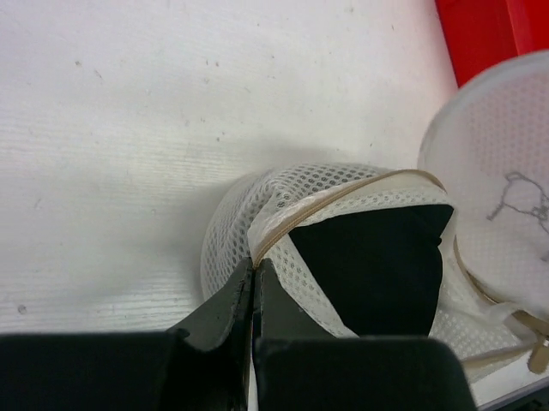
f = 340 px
Query: Assess if point (425,110) is at a larger distance from the camera than point (169,247).
Result: Yes.
Query: How far is point (488,169) from me, looking through this camera in cm?
Result: 20.2 centimeters.
Query: Give me the depth of point (201,173). I need it in cm.
Result: 24.8 centimeters.
